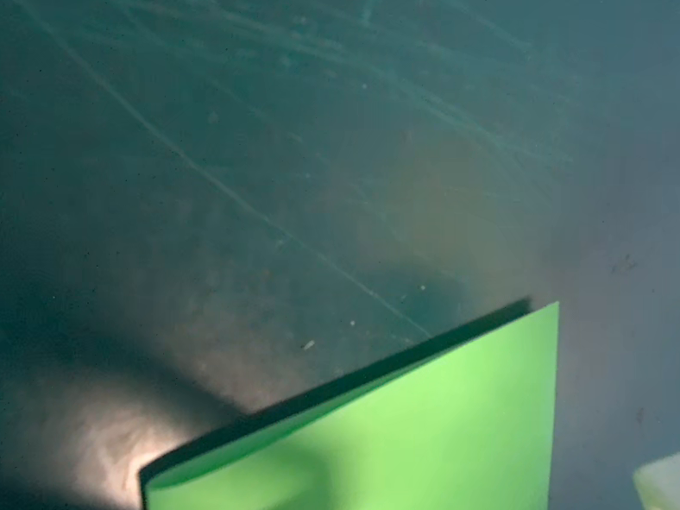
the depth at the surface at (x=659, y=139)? Roughly 15.1 centimeters.
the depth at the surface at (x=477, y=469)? Roughly 13.2 centimeters.
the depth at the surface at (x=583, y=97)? Roughly 12.8 centimeters.
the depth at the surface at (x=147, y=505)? Roughly 8.5 centimeters.
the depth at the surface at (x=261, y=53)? Roughly 8.0 centimeters.
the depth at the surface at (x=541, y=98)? Roughly 11.9 centimeters.
